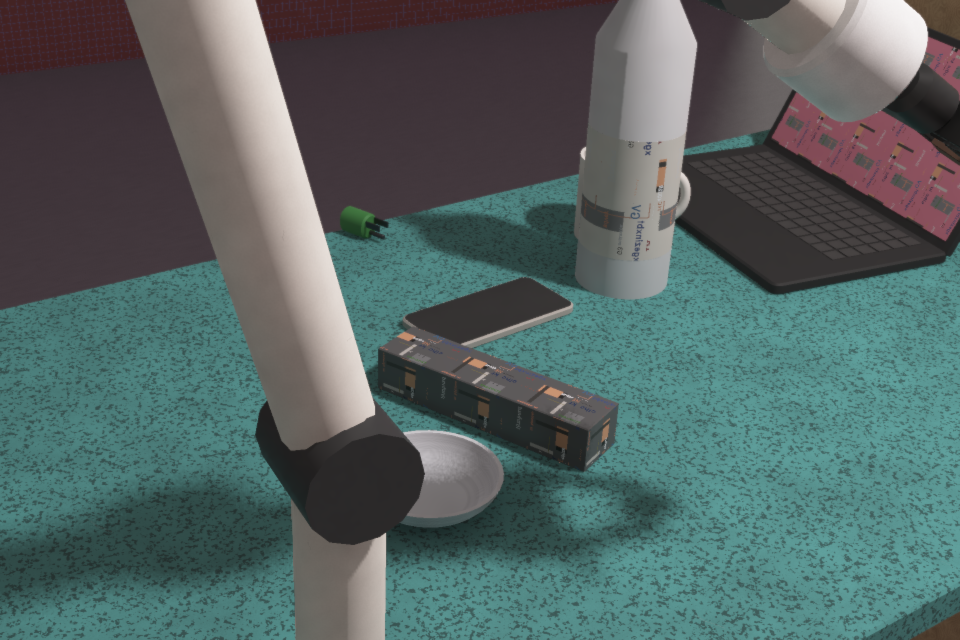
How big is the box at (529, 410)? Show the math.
True size ≈ 20.0 cm
Edges: (378, 354), (614, 442)
Size in the image = sqrt((614 - 378)^2 + (442 - 354)^2) = 252 px
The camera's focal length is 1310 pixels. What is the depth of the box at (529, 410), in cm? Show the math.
Distance from the camera = focal length * true size / size in the image = 1310 * 20.0 / 252 = 104.0 cm
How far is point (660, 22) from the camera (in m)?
1.099
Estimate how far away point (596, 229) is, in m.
1.190
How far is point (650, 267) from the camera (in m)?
1.200
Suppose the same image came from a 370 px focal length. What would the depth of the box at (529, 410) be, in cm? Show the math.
Distance from the camera = focal length * true size / size in the image = 370 * 20.0 / 252 = 29.4 cm
